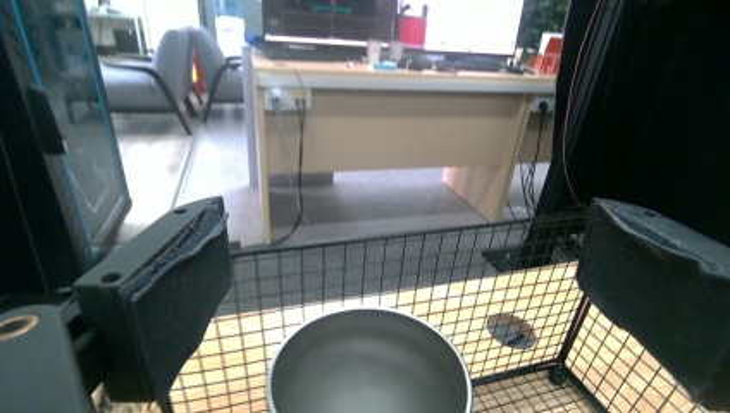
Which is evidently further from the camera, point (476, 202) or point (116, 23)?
point (116, 23)

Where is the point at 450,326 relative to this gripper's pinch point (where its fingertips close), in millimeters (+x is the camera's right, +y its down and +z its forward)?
(77, 114, 267)

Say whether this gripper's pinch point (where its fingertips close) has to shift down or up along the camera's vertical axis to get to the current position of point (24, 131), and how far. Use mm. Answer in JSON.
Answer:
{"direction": "up", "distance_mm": 197}

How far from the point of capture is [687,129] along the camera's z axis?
3.501 ft

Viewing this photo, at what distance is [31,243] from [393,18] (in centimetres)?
163.6

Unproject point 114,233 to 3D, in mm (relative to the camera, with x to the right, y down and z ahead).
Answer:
(-1039, 109, 1537)

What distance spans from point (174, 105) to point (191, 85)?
556 mm

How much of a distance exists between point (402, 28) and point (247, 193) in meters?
1.167

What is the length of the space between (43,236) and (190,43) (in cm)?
233.5

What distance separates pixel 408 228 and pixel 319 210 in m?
0.473

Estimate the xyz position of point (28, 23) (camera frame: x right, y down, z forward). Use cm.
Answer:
(-89.4, -48.8, 98.8)

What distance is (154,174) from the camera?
2.170 m

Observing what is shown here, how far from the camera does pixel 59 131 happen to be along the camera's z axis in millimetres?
1041

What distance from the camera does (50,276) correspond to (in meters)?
1.113

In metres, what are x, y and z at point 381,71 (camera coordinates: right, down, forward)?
(0.064, -0.538, 1.484)

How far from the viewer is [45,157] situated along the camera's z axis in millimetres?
1001

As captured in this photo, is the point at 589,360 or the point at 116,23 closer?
the point at 589,360

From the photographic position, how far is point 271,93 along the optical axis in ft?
4.419

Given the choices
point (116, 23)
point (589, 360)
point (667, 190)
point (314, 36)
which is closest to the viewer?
point (589, 360)

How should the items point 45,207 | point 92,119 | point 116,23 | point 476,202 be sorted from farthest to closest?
point 116,23 → point 476,202 → point 92,119 → point 45,207

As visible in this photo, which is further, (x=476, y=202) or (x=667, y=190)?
(x=476, y=202)

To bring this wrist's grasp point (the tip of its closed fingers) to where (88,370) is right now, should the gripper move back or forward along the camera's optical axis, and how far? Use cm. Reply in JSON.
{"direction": "back", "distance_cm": 5.8}

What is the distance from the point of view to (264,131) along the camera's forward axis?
141.6cm

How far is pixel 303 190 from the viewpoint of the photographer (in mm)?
2160

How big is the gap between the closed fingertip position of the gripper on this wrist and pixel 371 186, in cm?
215.9

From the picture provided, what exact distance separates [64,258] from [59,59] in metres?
0.612

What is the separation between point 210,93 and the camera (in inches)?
123.58
